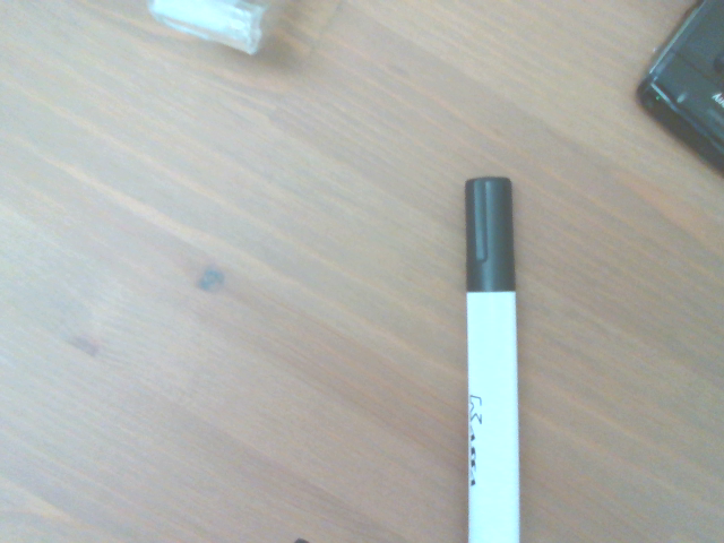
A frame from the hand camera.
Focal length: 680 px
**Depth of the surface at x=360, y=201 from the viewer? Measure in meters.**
About 0.236 meters

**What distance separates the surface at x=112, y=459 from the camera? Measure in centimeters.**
About 23.4 centimeters

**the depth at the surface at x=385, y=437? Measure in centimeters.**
About 23.7 centimeters

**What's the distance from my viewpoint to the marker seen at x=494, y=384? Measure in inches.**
About 8.9 inches

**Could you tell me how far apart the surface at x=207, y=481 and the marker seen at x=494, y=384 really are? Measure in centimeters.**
About 10.3 centimeters

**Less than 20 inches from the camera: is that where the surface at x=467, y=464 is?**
Yep

